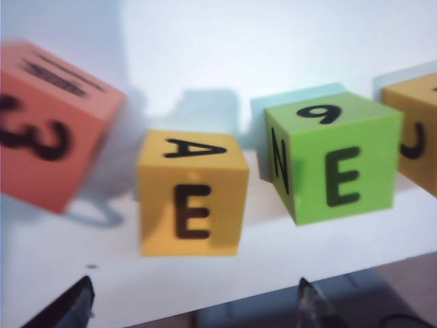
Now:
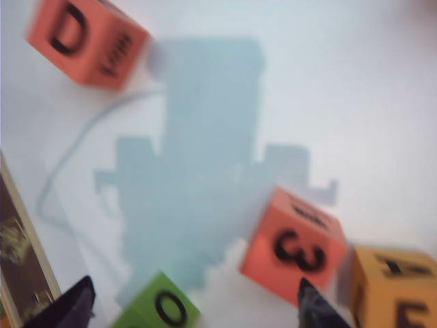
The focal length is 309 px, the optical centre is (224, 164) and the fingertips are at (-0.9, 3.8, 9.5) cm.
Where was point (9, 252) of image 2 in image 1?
out of view
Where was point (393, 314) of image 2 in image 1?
[172, 200]
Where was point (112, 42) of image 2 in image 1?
out of view
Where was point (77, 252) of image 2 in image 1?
out of view
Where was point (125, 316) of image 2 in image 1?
out of view
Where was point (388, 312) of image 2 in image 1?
[166, 199]
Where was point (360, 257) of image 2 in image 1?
[146, 141]
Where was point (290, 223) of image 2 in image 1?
[13, 89]
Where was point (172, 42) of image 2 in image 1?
out of view
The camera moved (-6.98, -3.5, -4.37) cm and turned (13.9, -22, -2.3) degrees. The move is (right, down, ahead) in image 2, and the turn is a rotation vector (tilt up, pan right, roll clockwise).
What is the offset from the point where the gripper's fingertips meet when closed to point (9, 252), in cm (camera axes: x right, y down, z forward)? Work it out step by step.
Match in image 1: out of view, so can't triangulate
Depth ≈ 27.8 cm
Right of the camera ≈ -19.2 cm
Down from the camera ≈ 7.8 cm
From the fingertips = (right, down, depth) - fingertips = (-19.2, 7.8, 27.8) - (-0.9, 3.8, 9.5) = (-18.3, 4.0, 18.3) cm
If I closed now, would that point be between the fingertips? no
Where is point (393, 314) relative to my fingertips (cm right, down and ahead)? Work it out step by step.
Match in image 1: (172, 200)
Lens distortion: small
With the camera's turn undone = (172, 200) rotated by (-13.9, 22, 2.3) degrees = (290, 282)
Parallax in x = 290 - 393 = -103 px
Pixels from centre = 290 - 224 = 66 px
Depth = (focal length * move right - pixels from centre * move ahead) / parallax = (309 * (-6.98) - 66 * (-4.37)) / (-103) = (-2156.82 - (-288.42)) / (-103) = -1868.4 / (-103) = 18.1 cm
Right of the camera = (x - centre x) * depth / focal length = (393 - 224) * 18.1 / 309 = 9.9 cm
Down from the camera = (y - centre y) * depth / focal length = (314 - 164) * 18.1 / 309 = 8.8 cm
From the fingertips = (right, down, depth) - fingertips = (9.9, 8.8, 18.1) - (-0.9, 3.8, 9.5) = (10.8, 5.0, 8.6) cm
If I closed now, would that point be between the fingertips? no
